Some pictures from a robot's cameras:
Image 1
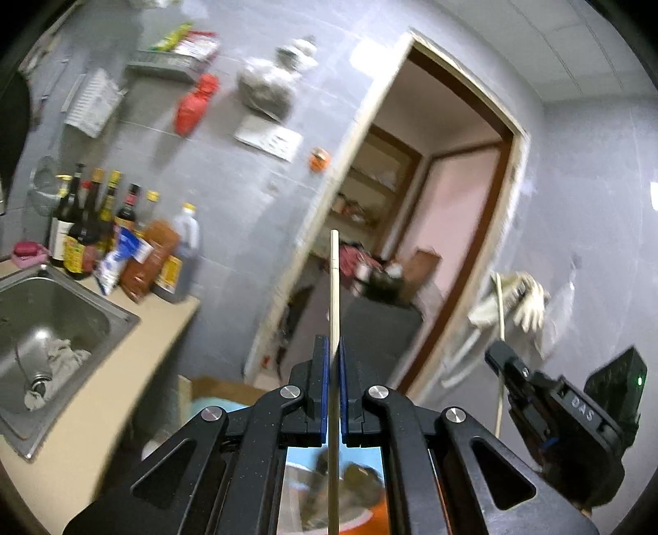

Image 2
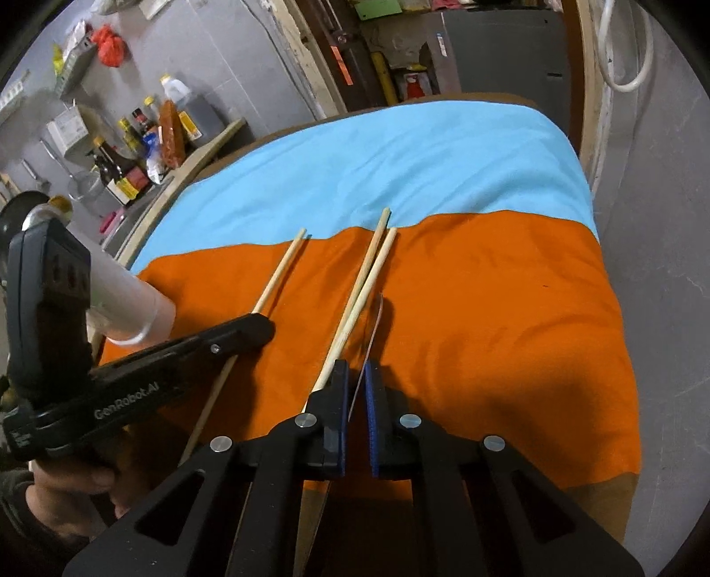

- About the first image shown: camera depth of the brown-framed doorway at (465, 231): 1.283 m
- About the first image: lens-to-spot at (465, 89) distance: 0.764 m
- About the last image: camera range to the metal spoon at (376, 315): 0.141 m
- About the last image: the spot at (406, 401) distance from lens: 0.092 m
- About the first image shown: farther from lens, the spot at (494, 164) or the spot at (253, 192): The spot at (494, 164)
